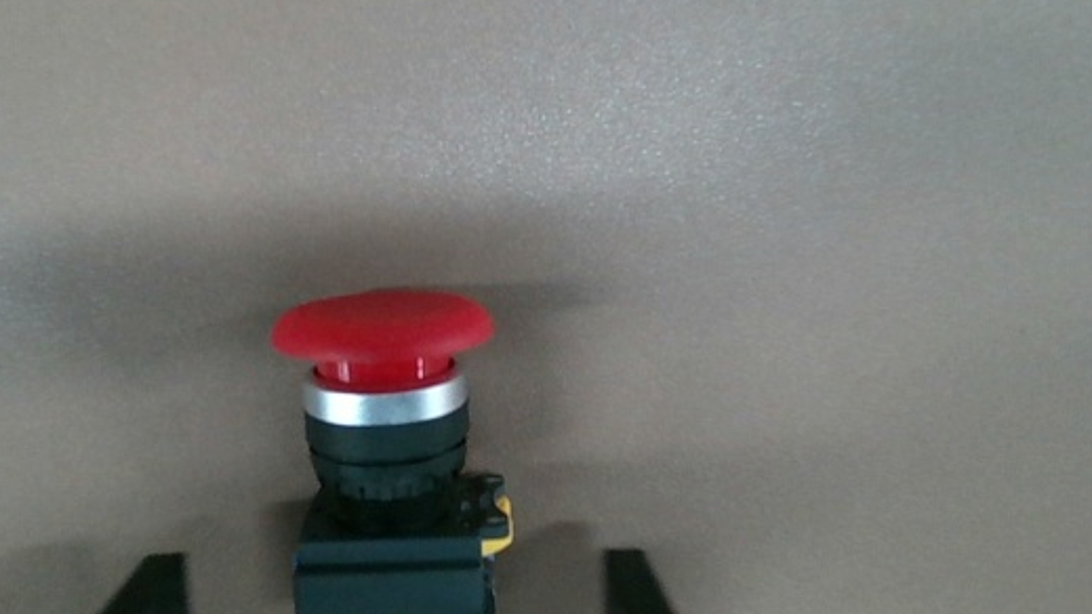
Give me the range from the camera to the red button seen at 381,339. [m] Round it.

0.14 m.

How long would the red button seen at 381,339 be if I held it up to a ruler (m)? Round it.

0.04 m.

